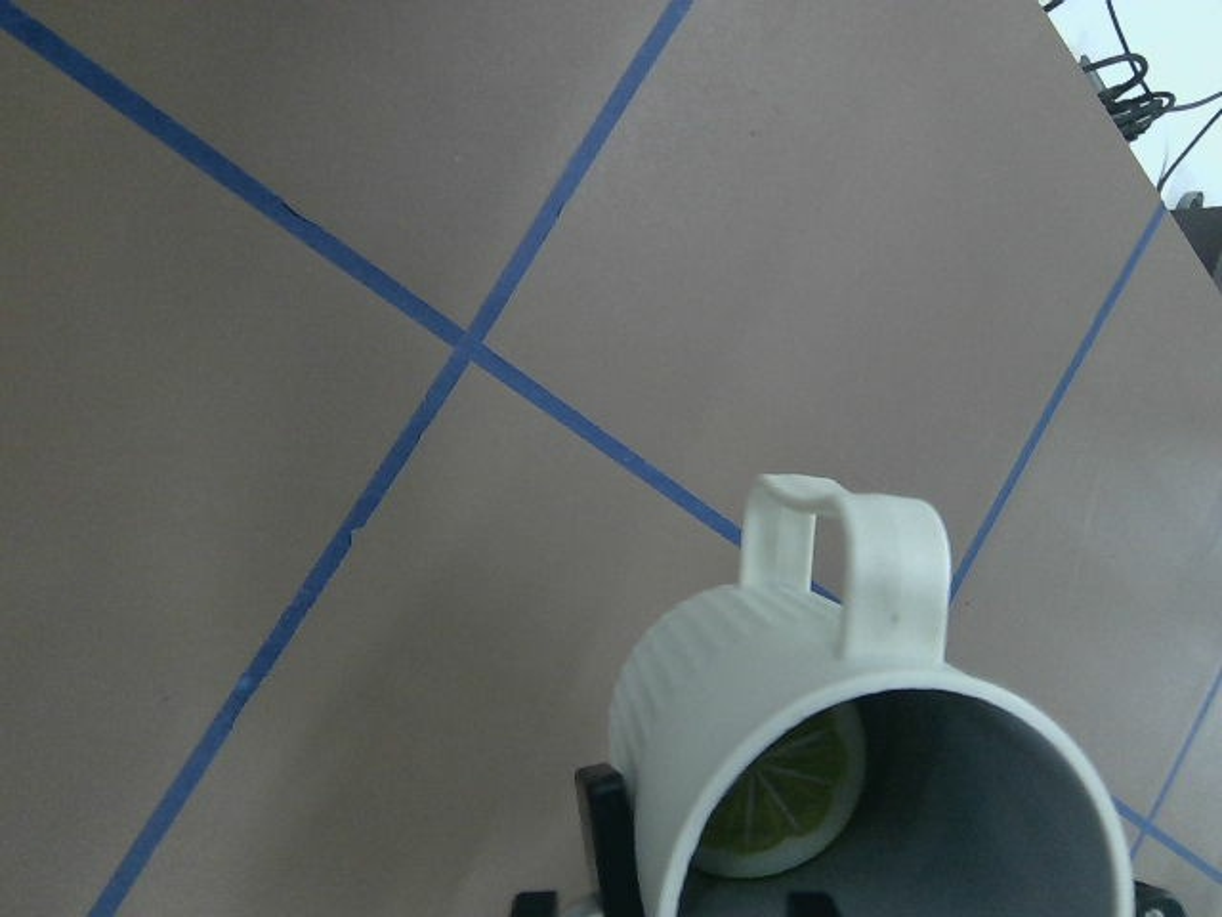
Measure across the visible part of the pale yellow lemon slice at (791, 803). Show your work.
Real size ≈ 5.6 cm
Endpoints: (719, 876), (863, 731)
Apparent size = sqrt((863 - 719)^2 + (876 - 731)^2) = 204 px
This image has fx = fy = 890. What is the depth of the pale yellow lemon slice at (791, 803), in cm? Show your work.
Distance from the camera = focal length * real size / apparent size = 890 * 5.6 / 204 = 24.4 cm
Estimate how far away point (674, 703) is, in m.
0.209
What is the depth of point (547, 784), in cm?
48.9
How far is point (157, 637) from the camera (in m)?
0.379
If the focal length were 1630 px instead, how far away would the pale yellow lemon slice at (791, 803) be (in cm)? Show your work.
Distance from the camera = focal length * real size / apparent size = 1630 * 5.6 / 204 = 44.7 cm
